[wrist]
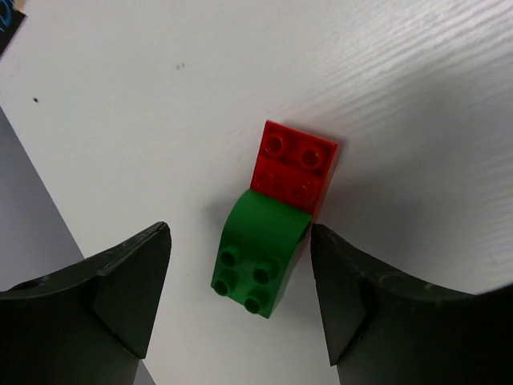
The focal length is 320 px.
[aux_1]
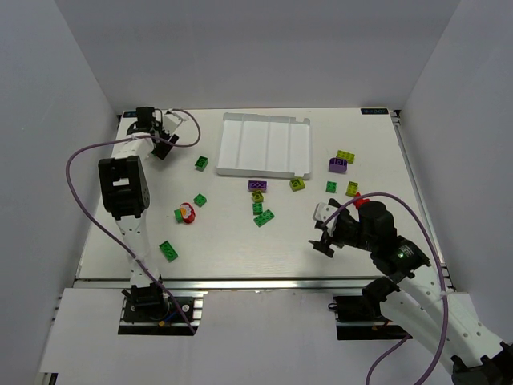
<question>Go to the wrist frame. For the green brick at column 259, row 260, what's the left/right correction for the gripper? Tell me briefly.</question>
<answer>0.9cm to the right or so.</answer>
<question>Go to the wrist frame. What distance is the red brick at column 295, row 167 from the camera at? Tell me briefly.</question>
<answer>Close to 13.1cm.</answer>
